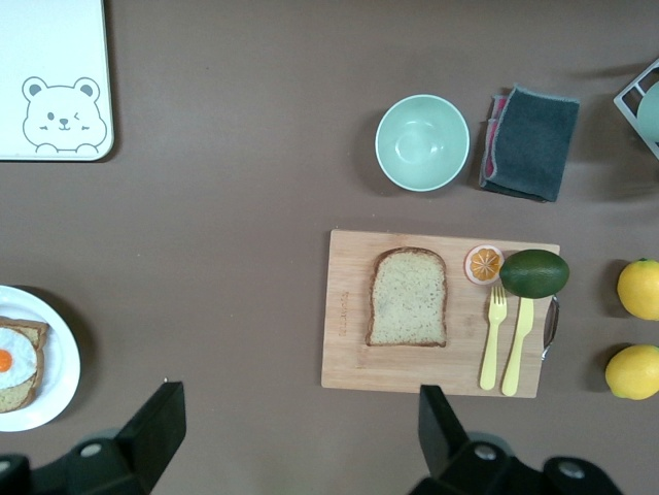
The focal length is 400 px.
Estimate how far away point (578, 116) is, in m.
0.555
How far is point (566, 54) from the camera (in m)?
0.543
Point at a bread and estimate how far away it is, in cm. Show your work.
Pixel: (408, 284)
Opposite edges: (406, 344), (408, 247)
Apparent size = sqrt((408 - 406)**2 + (344 - 247)**2) = 97 px
True size ~ 14.5 cm
Distance from the camera = focal length * true size / apparent size = 400 * 14.5 / 97 = 59.8 cm
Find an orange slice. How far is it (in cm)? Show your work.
Pixel: (484, 262)
Opposite edges: (483, 244), (483, 284)
Apparent size = 284 - 244 = 40 px
True size ~ 5.6 cm
Distance from the camera = focal length * true size / apparent size = 400 * 5.6 / 40 = 56.0 cm
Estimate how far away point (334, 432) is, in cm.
62.5
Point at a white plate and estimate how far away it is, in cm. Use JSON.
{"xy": [56, 392], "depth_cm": 59.0}
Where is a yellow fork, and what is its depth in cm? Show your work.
Pixel: (497, 311)
Opposite edges: (488, 388), (500, 287)
Apparent size = sqrt((500 - 488)**2 + (388 - 287)**2) = 102 px
True size ~ 15.6 cm
Distance from the camera = focal length * true size / apparent size = 400 * 15.6 / 102 = 61.2 cm
